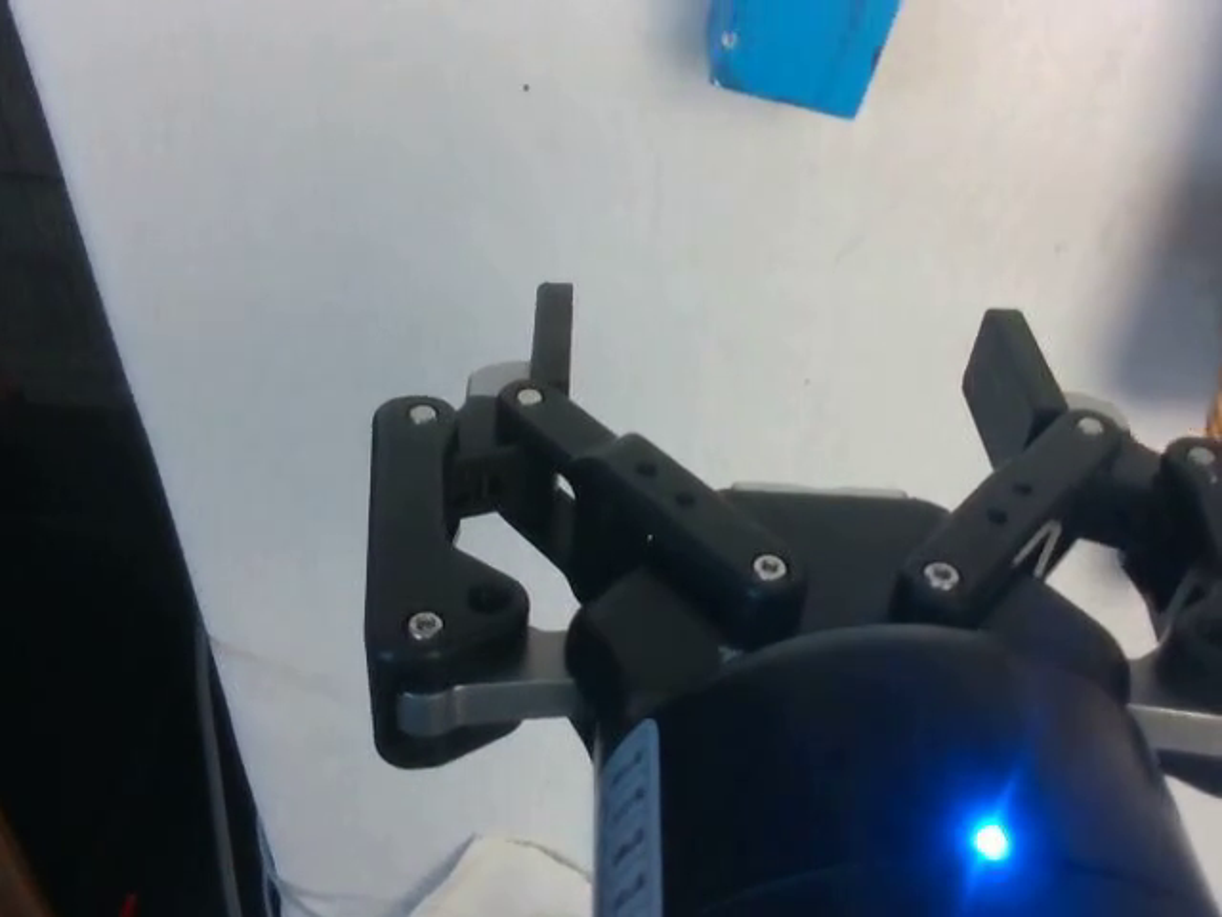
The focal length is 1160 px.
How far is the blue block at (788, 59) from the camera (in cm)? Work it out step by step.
Real size ≈ 5.3 cm
Opposite edges: (709, 59), (879, 59)
Size in the image = 879 - 709 = 170 px
Depth = focal length · real size / size in the image = 1160 · 5.3 / 170 = 36.2 cm
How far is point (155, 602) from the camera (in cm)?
137.4
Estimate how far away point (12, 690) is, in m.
1.29
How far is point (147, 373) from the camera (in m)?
0.51
